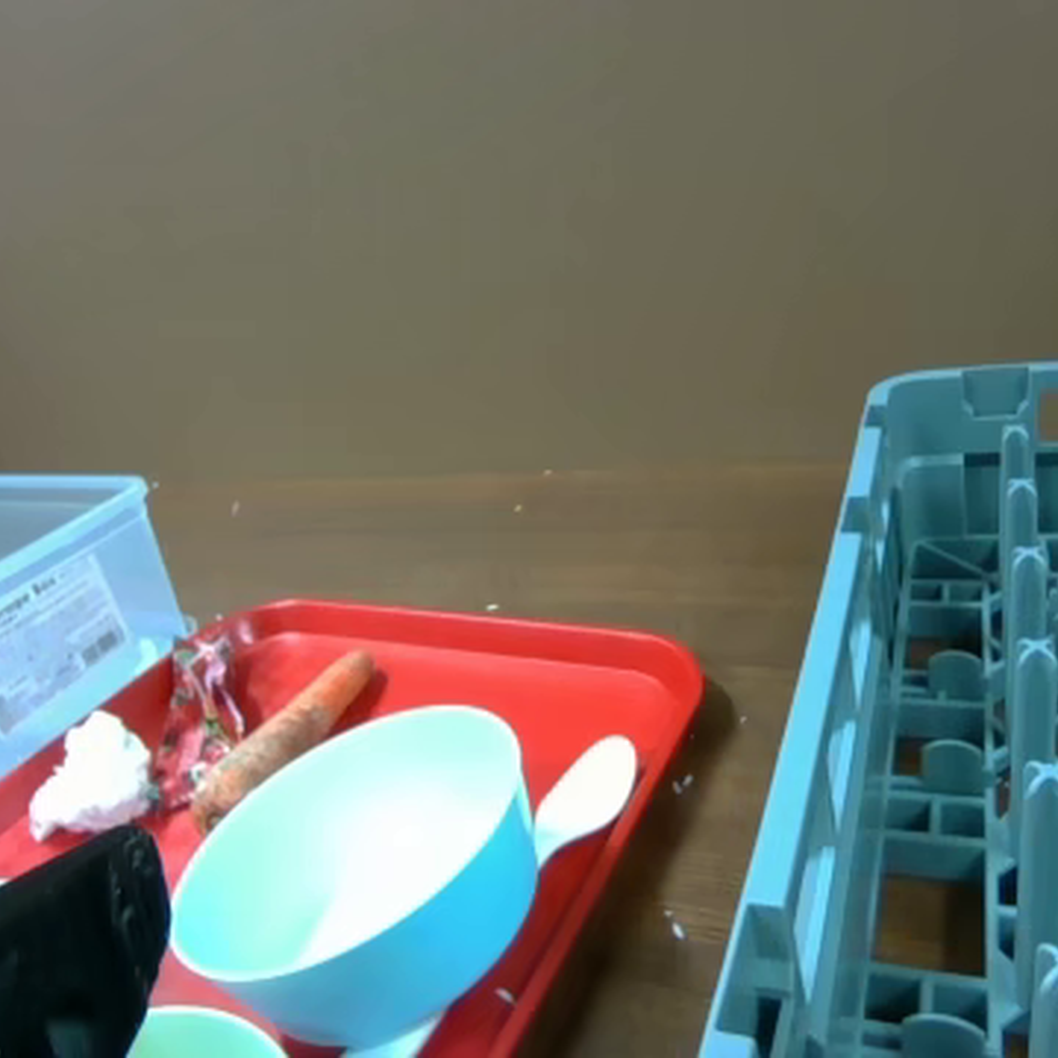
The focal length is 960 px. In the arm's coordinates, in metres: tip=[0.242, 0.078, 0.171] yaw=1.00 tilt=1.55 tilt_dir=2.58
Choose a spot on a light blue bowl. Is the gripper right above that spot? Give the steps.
Light blue bowl: at (351, 900)
Spot straight below the gripper: below the picture
Error right in the picture ≈ -0.130 m
Error up in the picture ≈ 0.177 m
Picture right, in the arm's axes = (cos(yaw), sin(yaw)) = (cos(1.00), sin(1.00)) = (0.540, 0.841)
Picture up, in the arm's axes = (-sin(yaw), cos(yaw)) = (-0.841, 0.540)
Move = error right × picture right + error up × picture up = -0.130 × (0.540, 0.841) + 0.177 × (-0.841, 0.540) = (-0.219, -0.014) m
Target = tip + move = (0.242, 0.078) + (-0.219, -0.014) = (0.023, 0.064) m
Distance to move = √((-0.219)² + (-0.014)²) = 0.219 m
Lined up (within 0.02 m)? 0.219 ≥ 0.02, so no
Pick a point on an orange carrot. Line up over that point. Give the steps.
Orange carrot: at (307, 718)
Spot straight below the gripper: below the picture
Error right in the picture ≈ -0.169 m
Error up in the picture ≈ 0.266 m
Picture right, in the arm's axes = (cos(yaw), sin(yaw)) = (cos(1.00), sin(1.00)) = (0.540, 0.841)
Picture up, in the arm's axes = (-sin(yaw), cos(yaw)) = (-0.841, 0.540)
Move = error right × picture right + error up × picture up = -0.169 × (0.540, 0.841) + 0.266 × (-0.841, 0.540) = (-0.315, 0.002) m
Target = tip + move = (0.242, 0.078) + (-0.315, 0.002) = (-0.073, 0.080) m
Distance to move = √((-0.315)² + 0.002²) = 0.315 m
Lined up before the move (within 0.02 m)? 0.315 ≥ 0.02, so no
